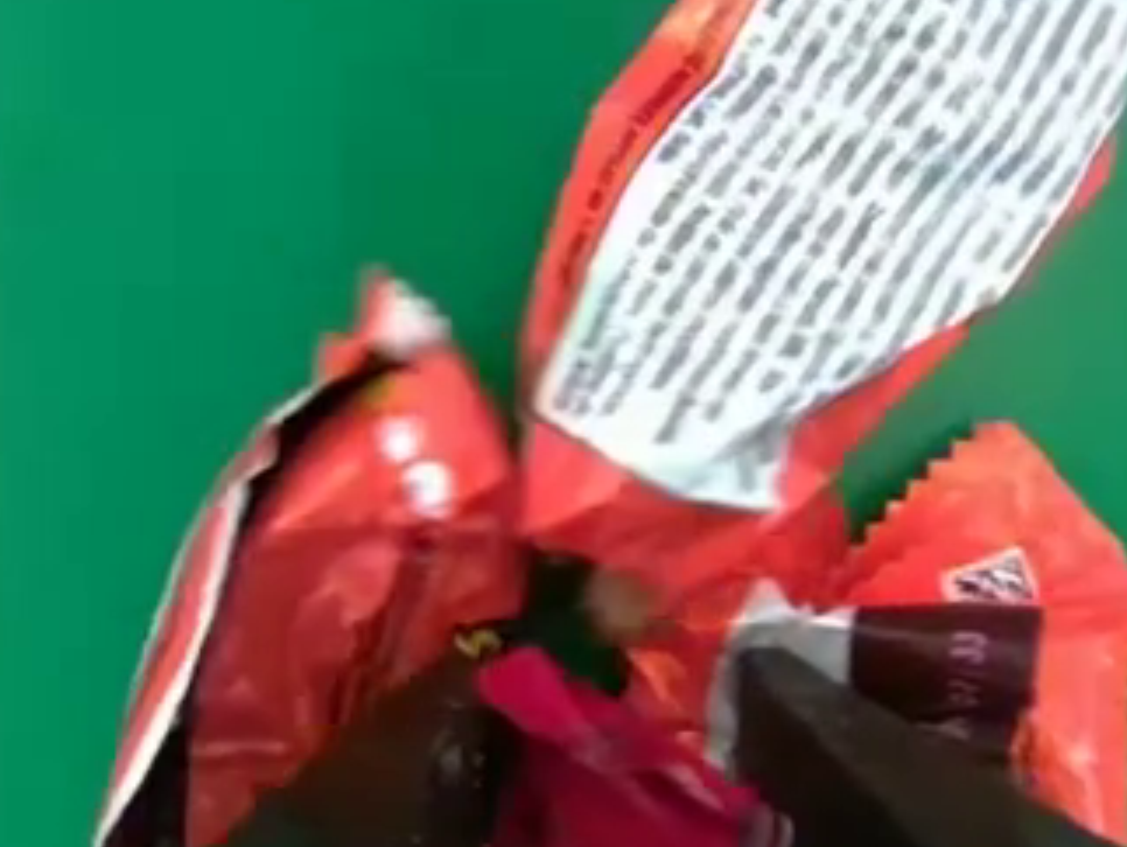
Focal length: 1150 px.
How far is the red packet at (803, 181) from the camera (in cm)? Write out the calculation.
Physical size ≈ 3.5 cm
Edges: (635, 63), (982, 306)
Size in pixels = √((982 - 635)² + (306 - 63)²) = 424 px
Distance from the camera = focal length × physical size / size in pixels = 1150 × 3.5 / 424 = 9.5 cm
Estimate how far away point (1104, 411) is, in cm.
11.1
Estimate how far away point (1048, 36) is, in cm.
9.4
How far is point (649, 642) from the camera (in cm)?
10.1
